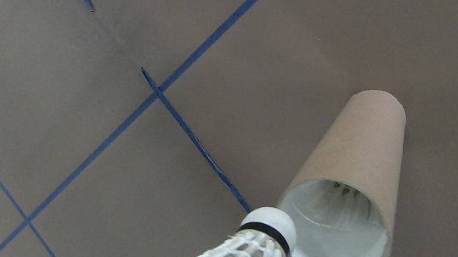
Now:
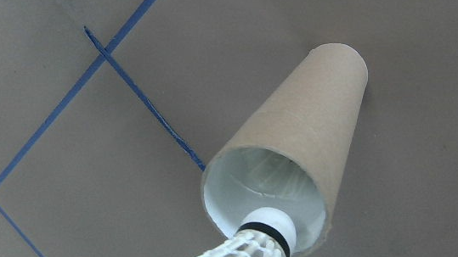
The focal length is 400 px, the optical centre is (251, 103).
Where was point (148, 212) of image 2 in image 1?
[185, 244]
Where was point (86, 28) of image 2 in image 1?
[142, 69]
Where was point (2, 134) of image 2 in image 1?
[51, 163]
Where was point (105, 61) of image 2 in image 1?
[158, 99]
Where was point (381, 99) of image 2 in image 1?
[417, 144]
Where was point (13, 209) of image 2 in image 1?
[51, 236]
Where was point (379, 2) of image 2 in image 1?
[417, 55]
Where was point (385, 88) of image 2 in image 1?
[421, 133]
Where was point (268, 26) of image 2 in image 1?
[312, 73]
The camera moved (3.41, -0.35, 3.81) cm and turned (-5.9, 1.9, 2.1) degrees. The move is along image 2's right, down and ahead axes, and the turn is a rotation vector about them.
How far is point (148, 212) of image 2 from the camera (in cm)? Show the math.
In image 1: (185, 244)
Lens distortion: small
Corrected for the turn = (185, 244) rotated by (5.9, -1.9, -2.1) degrees = (178, 202)
Shift in x = 178 - 148 = 30 px
Pixels from centre = 178 - 251 = -73 px
Depth = (focal length * move right - pixels from centre * move ahead) / shift = (400 * 3.41 - (-73) * 3.81) / 30 = (1364 - (-278.13)) / 30 = 1642.13 / 30 = 54.7 cm
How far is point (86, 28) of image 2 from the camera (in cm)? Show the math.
In image 1: (142, 69)
Lens distortion: small
Corrected for the turn = (142, 69) rotated by (5.9, -1.9, -2.1) degrees = (124, 31)
Shift in x = 124 - 86 = 38 px
Pixels from centre = 124 - 251 = -127 px
Depth = (focal length * move right - pixels from centre * move ahead) / shift = (400 * 3.41 - (-127) * 3.81) / 38 = (1364 - (-483.87)) / 38 = 1847.87 / 38 = 48.6 cm
